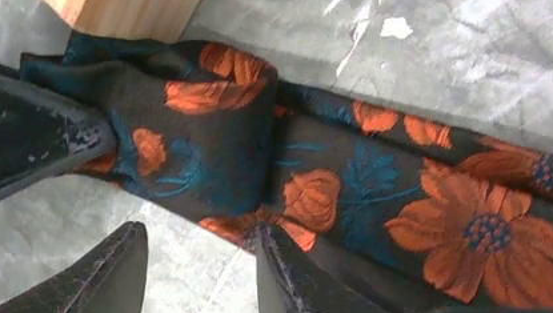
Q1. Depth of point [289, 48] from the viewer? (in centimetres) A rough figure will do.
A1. Roughly 19 centimetres.

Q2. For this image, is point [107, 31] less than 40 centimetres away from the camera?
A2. yep

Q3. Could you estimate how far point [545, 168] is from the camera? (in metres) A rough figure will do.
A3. Point [545, 168] sits about 0.14 metres away.

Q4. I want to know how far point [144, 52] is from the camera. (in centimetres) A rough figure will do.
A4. I'd estimate 19 centimetres.

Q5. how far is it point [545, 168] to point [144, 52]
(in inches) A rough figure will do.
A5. 5 inches

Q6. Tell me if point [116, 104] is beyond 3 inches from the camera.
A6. yep

